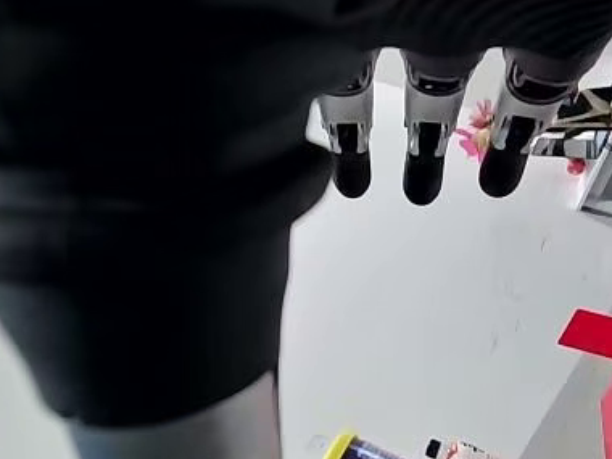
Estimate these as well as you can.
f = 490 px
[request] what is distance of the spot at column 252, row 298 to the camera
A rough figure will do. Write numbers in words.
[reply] Six centimetres
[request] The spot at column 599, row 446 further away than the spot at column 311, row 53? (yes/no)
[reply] Yes
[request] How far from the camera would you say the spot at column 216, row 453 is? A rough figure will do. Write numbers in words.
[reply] Six centimetres
